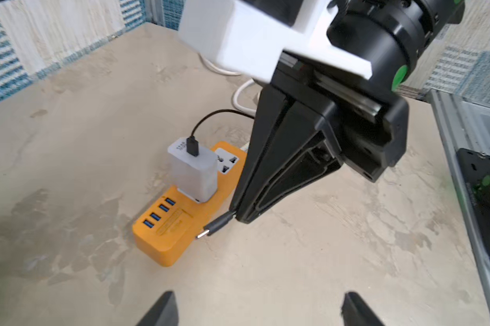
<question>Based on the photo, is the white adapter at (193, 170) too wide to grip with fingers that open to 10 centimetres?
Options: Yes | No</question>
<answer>No</answer>
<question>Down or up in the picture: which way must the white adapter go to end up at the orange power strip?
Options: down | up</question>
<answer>down</answer>
